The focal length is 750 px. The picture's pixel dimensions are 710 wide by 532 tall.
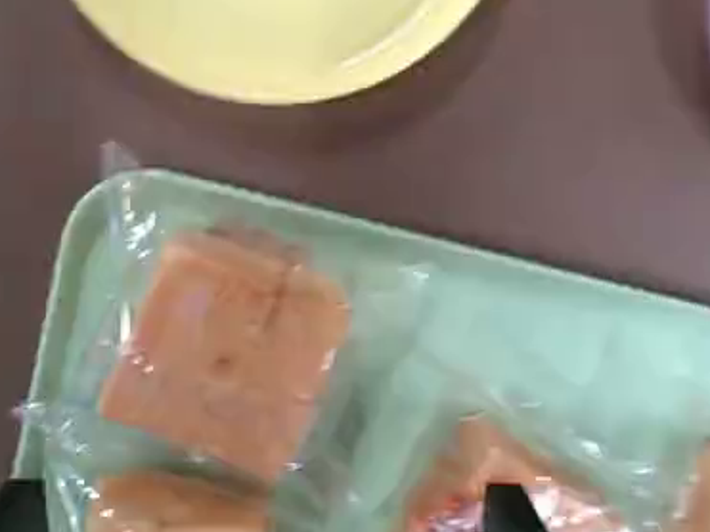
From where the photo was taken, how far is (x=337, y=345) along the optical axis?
28.4 centimetres

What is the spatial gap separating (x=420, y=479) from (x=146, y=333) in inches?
5.23

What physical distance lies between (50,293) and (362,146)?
13.9 centimetres

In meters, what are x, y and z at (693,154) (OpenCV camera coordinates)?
(0.142, -0.047, 0.319)

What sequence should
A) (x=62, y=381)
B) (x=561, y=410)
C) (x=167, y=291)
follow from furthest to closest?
(x=561, y=410), (x=62, y=381), (x=167, y=291)

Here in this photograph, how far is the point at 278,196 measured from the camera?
302 millimetres

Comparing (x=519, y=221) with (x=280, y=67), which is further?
(x=519, y=221)

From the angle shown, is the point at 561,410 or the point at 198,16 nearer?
the point at 198,16

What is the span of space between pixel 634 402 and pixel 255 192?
0.187m

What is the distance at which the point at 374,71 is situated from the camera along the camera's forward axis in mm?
281

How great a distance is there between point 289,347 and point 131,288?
72 millimetres

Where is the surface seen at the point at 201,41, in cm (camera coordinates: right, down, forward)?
(-5.9, -8.7, 28.2)

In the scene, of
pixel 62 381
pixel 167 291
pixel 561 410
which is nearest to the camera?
pixel 167 291

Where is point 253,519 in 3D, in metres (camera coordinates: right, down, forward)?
(-0.038, 0.095, 0.277)

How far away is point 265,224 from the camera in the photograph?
30.1 centimetres

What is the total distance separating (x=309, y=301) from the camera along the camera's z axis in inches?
11.02

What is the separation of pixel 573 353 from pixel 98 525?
20.3 centimetres

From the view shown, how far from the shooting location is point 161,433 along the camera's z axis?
0.283 metres

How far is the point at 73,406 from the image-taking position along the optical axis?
0.991 ft

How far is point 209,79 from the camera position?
27.9 cm

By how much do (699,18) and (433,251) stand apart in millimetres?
145

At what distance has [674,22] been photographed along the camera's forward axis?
30.9 cm

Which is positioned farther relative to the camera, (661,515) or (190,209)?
(661,515)
